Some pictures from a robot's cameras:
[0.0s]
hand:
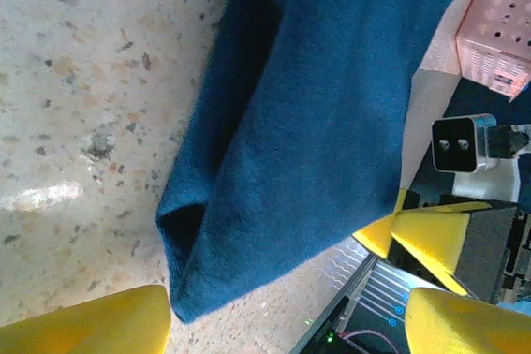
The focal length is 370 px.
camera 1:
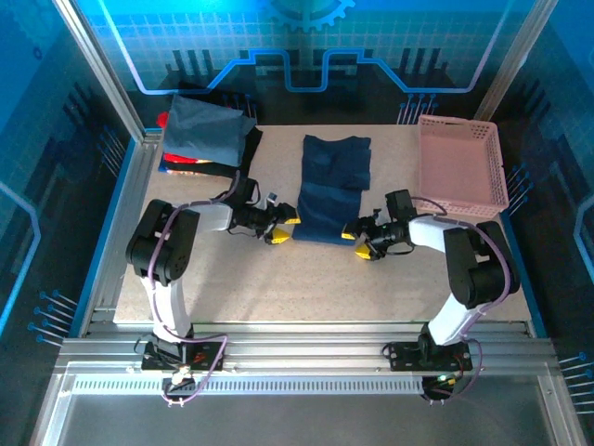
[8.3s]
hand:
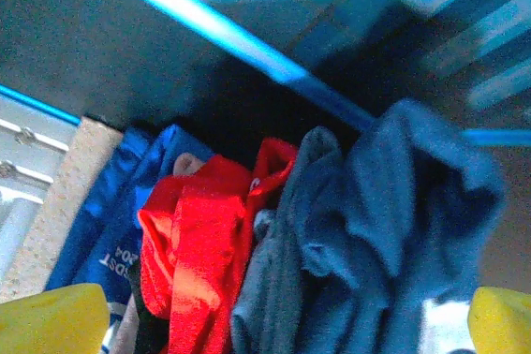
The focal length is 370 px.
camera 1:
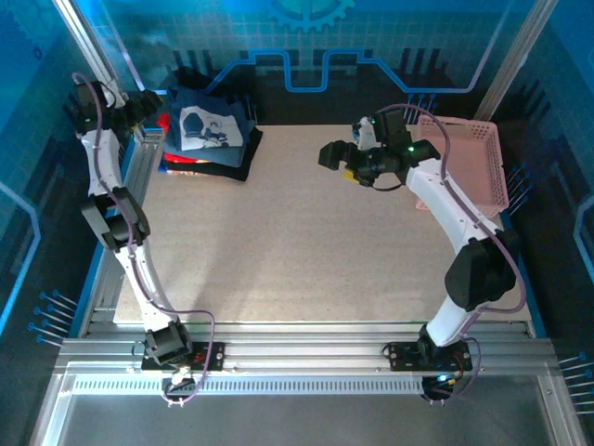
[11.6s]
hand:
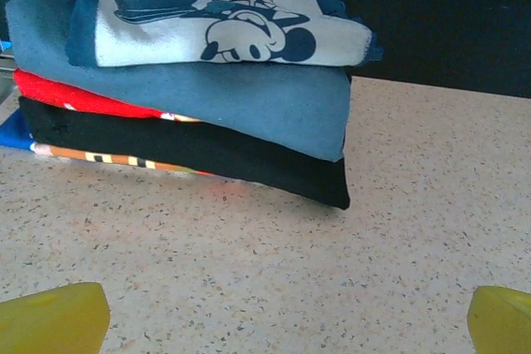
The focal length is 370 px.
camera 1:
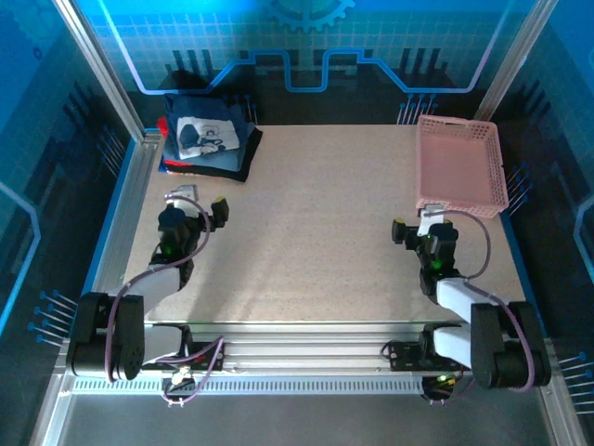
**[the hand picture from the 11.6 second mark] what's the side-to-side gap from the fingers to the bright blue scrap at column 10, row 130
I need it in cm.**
23.3 cm left.

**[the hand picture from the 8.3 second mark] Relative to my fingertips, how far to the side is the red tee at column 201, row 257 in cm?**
4.0 cm left.

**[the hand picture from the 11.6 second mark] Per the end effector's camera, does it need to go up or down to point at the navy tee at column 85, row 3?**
Up.

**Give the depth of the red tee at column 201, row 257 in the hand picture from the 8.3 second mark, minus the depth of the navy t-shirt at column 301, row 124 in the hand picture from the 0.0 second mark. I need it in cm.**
6.4 cm.

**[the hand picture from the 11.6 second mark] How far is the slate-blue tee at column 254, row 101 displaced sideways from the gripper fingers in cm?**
2.3 cm left.

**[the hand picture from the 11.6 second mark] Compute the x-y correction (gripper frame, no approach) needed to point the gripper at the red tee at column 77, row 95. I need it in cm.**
14.6 cm left and 0.6 cm up.

